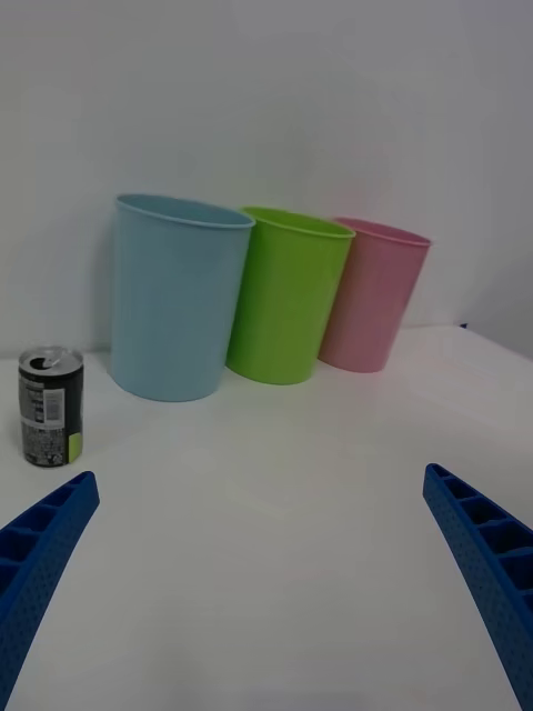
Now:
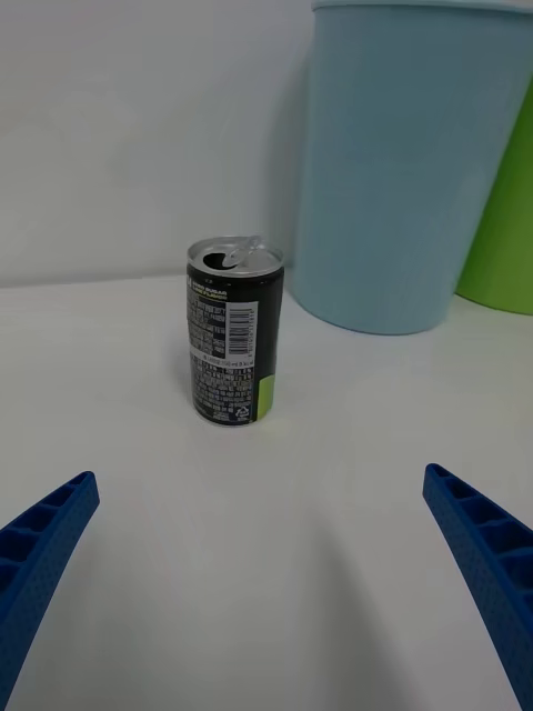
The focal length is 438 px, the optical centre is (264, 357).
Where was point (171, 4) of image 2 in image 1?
[16, 180]
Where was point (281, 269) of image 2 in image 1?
[81, 367]
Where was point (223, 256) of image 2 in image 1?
[44, 359]
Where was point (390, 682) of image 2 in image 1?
[123, 587]
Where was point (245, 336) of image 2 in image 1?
[57, 409]
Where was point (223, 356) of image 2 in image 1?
[42, 421]
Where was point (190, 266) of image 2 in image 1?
[20, 367]
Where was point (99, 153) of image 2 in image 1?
out of view
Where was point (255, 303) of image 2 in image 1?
[63, 390]
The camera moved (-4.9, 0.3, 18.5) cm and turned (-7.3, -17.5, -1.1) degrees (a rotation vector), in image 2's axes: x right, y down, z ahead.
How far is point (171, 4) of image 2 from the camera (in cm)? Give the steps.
Same point in image 1: (16, 180)
Lens distortion: small
With the camera's turn undone = (16, 180) rotated by (7.3, 17.5, 1.1) degrees = (166, 133)
Disparity in y = 133 - 4 = 129 px
Pixels from centre = 133 - 357 = -224 px
Depth = (focal length × move down - pixels from centre × move ahead) / disparity = (438 × 0.3 - (-224) × 18.5) / 129 = (131.4 - (-4144)) / 129 = 4275.4 / 129 = 33.1 cm
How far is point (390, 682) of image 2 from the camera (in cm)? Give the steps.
Same point in image 1: (123, 587)
Lens distortion: small
With the camera's turn undone = (123, 587) rotated by (7.3, 17.5, 1.1) degrees = (262, 510)
Disparity in y = 510 - 682 = -172 px
Pixels from centre = 510 - 357 = 153 px
Depth = (focal length × move down - pixels from centre × move ahead) / disparity = (438 × 0.3 - 153 × 18.5) / (-172) = (131.4 - 2830.5) / (-172) = -2699.1 / (-172) = 15.7 cm
